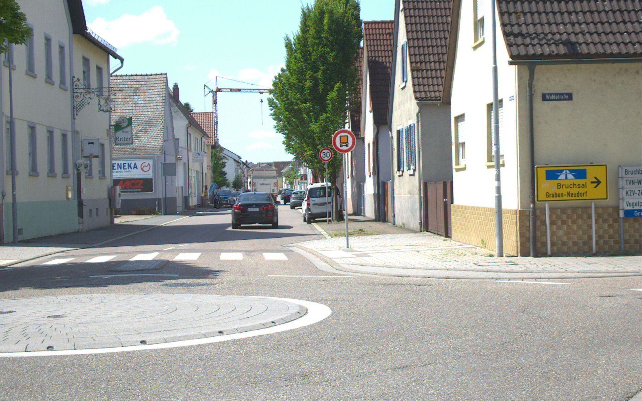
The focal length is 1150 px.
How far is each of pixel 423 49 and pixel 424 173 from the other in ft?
13.2

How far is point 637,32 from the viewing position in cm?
2220

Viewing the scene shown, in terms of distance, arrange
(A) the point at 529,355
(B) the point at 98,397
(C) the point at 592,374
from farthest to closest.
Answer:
(A) the point at 529,355
(C) the point at 592,374
(B) the point at 98,397

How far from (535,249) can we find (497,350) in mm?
12039

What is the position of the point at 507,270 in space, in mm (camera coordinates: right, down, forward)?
(3223, 1264, 19584)

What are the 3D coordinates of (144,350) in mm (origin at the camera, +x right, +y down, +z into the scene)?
(-1563, 1373, 10286)

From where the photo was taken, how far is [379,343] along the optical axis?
35.2 feet

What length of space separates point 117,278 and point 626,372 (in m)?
11.8

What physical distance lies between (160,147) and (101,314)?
61.5 metres

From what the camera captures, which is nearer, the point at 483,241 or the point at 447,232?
the point at 483,241

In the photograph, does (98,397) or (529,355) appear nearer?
(98,397)

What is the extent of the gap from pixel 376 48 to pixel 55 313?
41.6 meters

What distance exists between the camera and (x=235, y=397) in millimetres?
8027

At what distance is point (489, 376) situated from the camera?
349 inches

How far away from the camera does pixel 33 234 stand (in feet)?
122

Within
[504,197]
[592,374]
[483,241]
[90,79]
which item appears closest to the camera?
[592,374]

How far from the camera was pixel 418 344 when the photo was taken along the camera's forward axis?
10.6 m

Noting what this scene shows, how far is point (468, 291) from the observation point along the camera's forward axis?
51.4ft

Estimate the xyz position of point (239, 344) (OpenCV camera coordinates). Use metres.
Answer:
(-0.73, 1.36, 10.55)

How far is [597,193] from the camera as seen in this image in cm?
2181

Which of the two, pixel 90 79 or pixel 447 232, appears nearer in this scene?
pixel 447 232

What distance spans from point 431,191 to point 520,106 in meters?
13.3

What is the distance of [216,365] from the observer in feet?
31.3
